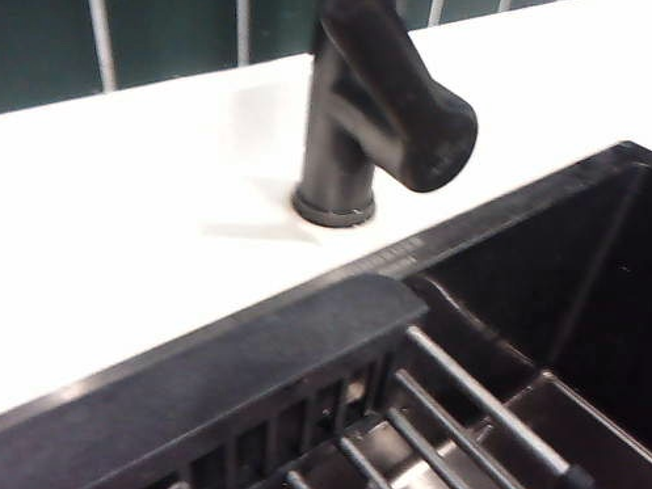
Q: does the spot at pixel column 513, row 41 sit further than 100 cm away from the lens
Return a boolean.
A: False
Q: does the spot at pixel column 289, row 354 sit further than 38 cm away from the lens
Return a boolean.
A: False
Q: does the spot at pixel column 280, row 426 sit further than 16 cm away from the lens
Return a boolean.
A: True
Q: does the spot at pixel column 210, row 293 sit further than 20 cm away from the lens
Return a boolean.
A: True
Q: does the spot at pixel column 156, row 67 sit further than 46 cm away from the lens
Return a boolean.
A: False
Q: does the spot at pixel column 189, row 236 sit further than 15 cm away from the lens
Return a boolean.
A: True
